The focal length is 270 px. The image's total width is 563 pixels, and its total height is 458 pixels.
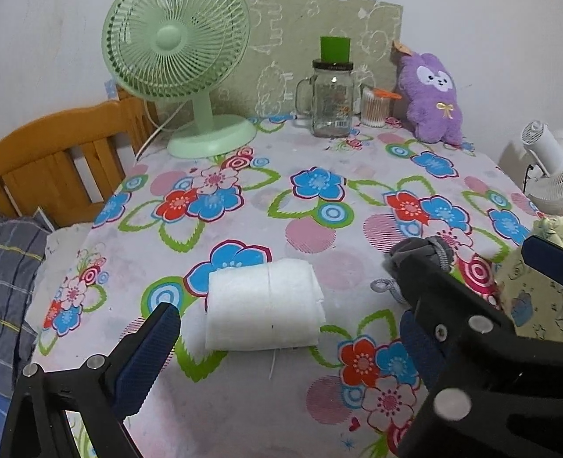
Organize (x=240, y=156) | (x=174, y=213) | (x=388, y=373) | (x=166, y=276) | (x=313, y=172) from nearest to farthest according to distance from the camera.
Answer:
(x=388, y=373)
(x=166, y=276)
(x=174, y=213)
(x=313, y=172)
(x=240, y=156)

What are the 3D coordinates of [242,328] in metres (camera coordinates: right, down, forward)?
(-0.029, 0.073, 0.190)

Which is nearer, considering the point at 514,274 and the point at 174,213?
the point at 514,274

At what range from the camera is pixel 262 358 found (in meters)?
0.190

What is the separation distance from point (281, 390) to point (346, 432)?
0.056m

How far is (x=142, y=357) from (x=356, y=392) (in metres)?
0.153

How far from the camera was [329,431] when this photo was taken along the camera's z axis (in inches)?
5.65

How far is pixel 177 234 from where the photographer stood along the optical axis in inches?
11.63

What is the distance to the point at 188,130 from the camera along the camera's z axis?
0.476 meters

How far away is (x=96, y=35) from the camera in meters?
0.382

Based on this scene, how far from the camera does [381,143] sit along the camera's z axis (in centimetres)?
45.5

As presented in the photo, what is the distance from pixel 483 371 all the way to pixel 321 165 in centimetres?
37.5

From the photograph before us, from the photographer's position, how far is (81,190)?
2.082ft

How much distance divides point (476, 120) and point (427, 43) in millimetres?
276

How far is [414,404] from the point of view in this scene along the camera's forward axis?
0.489ft

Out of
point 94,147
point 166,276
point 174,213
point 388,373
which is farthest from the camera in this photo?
point 94,147

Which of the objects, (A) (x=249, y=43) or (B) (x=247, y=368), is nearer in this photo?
(B) (x=247, y=368)

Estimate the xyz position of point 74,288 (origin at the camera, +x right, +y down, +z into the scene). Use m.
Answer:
(-0.234, 0.067, 0.234)

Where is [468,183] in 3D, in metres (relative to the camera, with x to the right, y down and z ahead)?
(0.299, -0.072, 0.354)

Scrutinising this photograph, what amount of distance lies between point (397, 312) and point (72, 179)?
829mm

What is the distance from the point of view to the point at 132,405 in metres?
0.063

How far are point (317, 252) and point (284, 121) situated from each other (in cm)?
36.8

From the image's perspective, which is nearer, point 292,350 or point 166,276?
point 292,350
